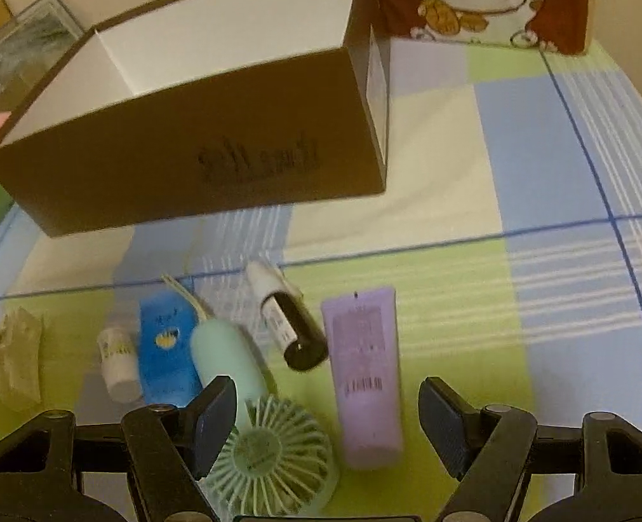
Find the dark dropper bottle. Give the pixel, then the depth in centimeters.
[290, 323], 26.5 cm
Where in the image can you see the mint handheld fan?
[265, 444]
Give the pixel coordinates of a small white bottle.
[119, 355]
